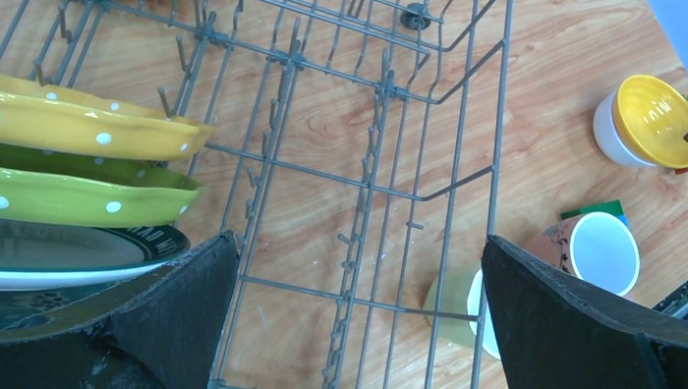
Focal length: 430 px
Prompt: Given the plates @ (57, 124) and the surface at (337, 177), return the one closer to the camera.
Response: The plates @ (57, 124).

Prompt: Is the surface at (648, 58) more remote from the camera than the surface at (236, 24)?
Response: Yes.

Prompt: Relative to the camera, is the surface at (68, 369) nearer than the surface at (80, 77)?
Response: Yes.

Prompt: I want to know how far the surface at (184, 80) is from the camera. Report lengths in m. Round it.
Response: Approx. 0.42m.

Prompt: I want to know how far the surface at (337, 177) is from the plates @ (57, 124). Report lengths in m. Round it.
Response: Approx. 0.27m.

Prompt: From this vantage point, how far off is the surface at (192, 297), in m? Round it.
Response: Approx. 0.11m.

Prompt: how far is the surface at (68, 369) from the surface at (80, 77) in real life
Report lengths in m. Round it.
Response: Approx. 0.42m.

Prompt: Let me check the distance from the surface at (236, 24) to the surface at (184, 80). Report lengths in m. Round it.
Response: Approx. 0.08m.

